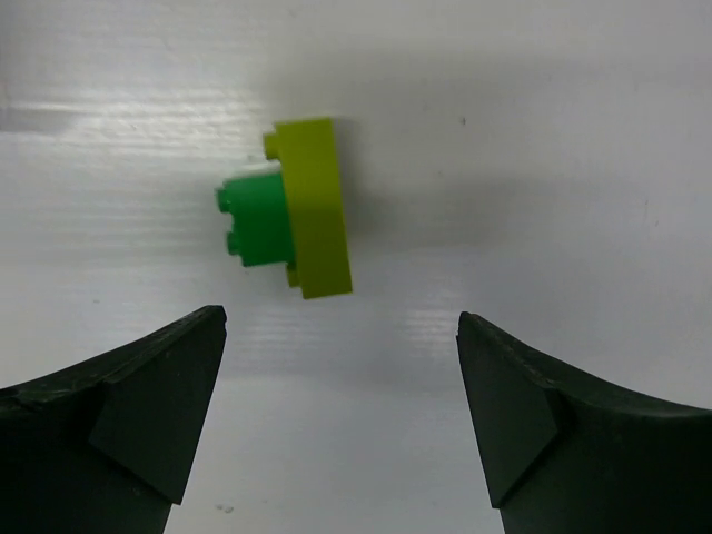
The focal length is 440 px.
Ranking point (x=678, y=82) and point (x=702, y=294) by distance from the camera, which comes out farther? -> point (x=702, y=294)
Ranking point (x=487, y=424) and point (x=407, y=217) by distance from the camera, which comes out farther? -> point (x=407, y=217)
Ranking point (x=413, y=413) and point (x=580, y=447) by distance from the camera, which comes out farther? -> point (x=413, y=413)
